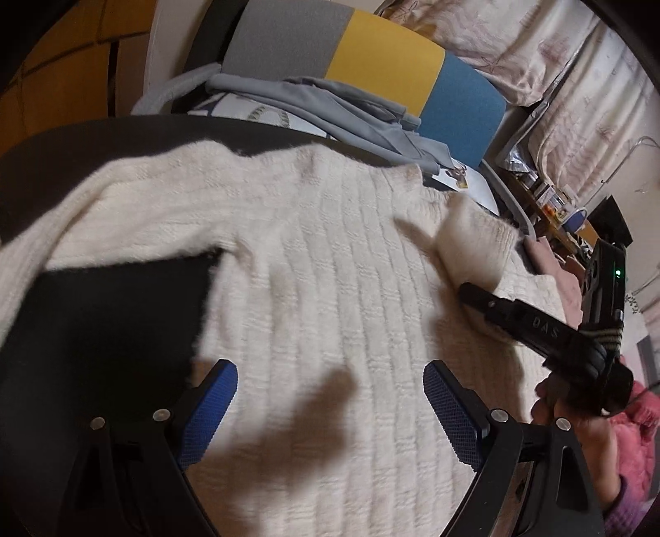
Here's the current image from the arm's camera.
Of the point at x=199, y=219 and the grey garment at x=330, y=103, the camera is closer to the point at x=199, y=219.
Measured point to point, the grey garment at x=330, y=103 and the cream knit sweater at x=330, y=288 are 27 inches apart.
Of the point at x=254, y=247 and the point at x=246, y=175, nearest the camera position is the point at x=254, y=247.
